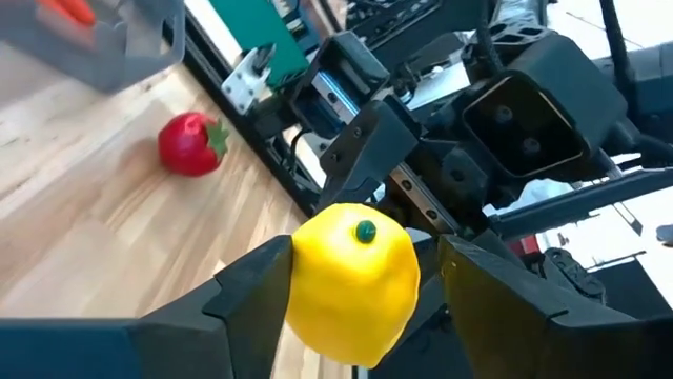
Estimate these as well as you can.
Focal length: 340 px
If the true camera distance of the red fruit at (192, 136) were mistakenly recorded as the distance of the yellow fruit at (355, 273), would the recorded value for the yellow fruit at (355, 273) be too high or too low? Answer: too high
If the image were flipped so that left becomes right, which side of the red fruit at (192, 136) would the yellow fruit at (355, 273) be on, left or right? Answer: left
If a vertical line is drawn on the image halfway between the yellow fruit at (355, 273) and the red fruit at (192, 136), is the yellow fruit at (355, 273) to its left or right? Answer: right
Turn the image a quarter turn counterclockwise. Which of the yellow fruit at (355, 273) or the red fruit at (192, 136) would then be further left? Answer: the red fruit
